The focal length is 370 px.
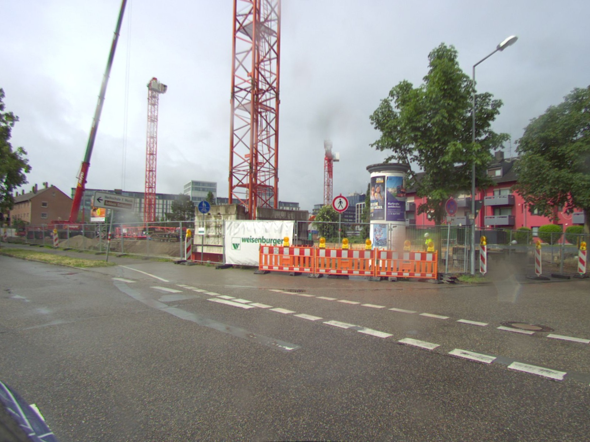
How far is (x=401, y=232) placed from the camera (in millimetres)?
13614

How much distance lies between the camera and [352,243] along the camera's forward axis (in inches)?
2129

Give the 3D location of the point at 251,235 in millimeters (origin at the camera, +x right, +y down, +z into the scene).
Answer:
(-1718, 549, 14611)

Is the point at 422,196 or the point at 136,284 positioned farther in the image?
the point at 422,196

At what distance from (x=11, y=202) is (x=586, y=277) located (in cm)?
5162

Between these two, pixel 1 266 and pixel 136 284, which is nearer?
pixel 136 284

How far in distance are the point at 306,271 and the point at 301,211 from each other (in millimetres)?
7330

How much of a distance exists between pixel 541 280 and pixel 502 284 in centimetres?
291

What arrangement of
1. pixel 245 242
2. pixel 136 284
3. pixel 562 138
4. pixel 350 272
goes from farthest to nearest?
1. pixel 562 138
2. pixel 245 242
3. pixel 350 272
4. pixel 136 284

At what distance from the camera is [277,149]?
21.5m

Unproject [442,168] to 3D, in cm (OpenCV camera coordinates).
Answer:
(582, -203, 1430)

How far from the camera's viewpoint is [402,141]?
48.2ft

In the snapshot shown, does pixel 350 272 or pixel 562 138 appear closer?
pixel 350 272

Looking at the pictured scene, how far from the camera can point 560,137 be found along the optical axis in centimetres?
2046

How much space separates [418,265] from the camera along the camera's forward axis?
15.7 m

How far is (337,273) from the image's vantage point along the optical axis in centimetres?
1317

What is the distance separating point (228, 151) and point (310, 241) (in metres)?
6.87

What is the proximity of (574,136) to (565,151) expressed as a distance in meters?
1.90

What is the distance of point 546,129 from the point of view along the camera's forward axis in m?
20.9

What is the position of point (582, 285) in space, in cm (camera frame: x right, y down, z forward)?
(1320, 289, 1646)

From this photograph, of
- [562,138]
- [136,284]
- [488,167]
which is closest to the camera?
[136,284]

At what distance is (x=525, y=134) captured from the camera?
2228cm

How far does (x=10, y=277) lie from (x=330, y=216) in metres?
48.2
